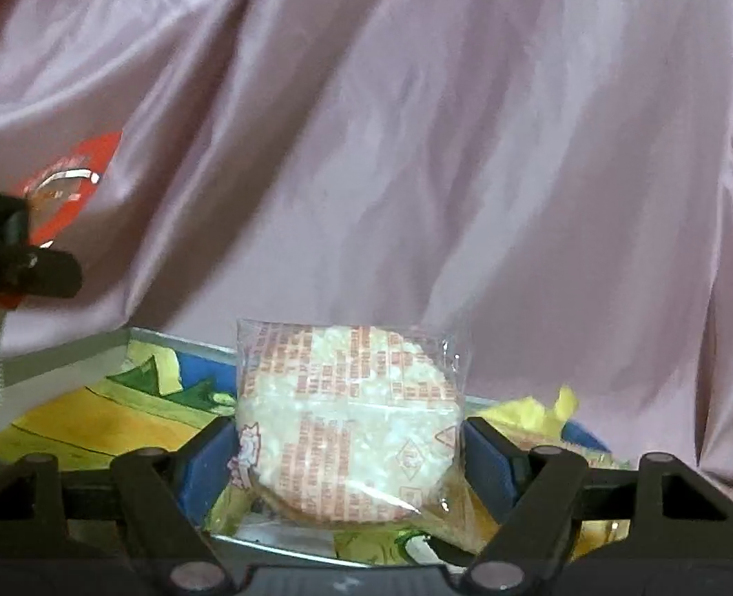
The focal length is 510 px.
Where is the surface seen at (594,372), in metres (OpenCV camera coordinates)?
(0.237, 0.076, 0.484)

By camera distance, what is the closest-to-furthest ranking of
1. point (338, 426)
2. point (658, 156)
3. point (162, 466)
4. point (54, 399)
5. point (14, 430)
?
point (162, 466) → point (338, 426) → point (14, 430) → point (54, 399) → point (658, 156)

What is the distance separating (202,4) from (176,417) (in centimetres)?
32.4

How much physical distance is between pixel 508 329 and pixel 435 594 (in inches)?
16.55

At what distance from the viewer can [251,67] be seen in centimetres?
33.9

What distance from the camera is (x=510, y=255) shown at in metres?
0.430

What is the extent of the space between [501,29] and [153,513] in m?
0.478

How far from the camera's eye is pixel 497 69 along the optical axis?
0.418 metres

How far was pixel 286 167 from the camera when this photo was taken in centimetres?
46.0

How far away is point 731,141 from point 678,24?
18.9cm

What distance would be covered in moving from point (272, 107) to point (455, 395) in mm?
320

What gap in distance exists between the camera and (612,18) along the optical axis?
0.377m

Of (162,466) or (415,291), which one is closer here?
(162,466)

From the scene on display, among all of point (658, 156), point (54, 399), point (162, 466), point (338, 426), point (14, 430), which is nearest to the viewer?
point (162, 466)

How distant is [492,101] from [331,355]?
0.358m

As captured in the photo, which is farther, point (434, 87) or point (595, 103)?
point (434, 87)

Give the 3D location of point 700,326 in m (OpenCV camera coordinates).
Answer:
(0.397, 0.032, 0.509)

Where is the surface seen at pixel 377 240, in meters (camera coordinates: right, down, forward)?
(0.010, -0.051, 0.449)

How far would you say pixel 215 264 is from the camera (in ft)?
1.474

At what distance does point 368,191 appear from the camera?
453 mm

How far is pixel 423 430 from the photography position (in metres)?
0.128

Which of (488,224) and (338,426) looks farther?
(488,224)

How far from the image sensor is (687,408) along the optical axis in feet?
1.636
